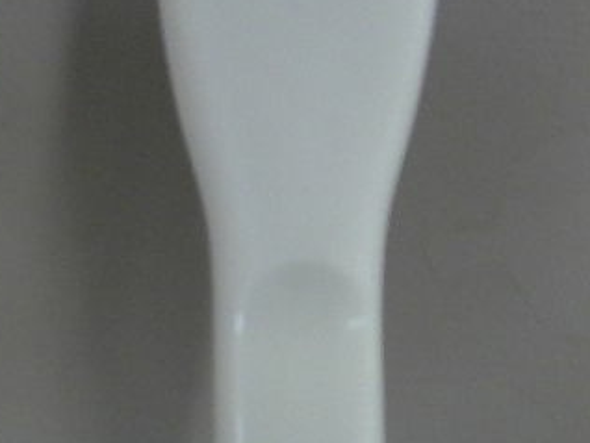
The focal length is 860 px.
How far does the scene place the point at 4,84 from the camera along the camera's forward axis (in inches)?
10.11

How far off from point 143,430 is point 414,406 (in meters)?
0.087

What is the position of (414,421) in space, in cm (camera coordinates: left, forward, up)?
(-3.8, 28.0, -6.4)

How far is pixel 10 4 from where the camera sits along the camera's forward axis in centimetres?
25.4

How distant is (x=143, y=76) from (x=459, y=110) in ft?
0.318

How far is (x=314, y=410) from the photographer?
0.146 metres

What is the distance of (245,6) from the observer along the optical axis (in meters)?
0.140

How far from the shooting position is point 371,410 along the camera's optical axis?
0.484 feet

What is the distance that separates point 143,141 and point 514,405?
144 millimetres

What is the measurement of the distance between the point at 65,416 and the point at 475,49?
0.565 feet

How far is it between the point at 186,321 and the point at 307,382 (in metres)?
0.130

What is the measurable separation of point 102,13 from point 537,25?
131mm

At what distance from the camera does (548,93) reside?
27.0 centimetres

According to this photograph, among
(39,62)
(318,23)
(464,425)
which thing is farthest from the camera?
(464,425)

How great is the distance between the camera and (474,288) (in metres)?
0.276

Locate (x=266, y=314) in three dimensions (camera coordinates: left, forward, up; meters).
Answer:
(0.005, 0.144, -0.016)

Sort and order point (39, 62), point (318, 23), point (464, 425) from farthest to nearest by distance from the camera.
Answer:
point (464, 425), point (39, 62), point (318, 23)

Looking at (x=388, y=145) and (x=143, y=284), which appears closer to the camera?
(x=388, y=145)

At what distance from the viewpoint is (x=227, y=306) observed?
0.144 m

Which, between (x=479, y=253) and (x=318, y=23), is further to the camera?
(x=479, y=253)

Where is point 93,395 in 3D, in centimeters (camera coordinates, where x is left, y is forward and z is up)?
(6.5, 27.1, -5.6)

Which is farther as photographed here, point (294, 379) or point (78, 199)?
point (78, 199)

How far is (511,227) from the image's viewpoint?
27.4 centimetres
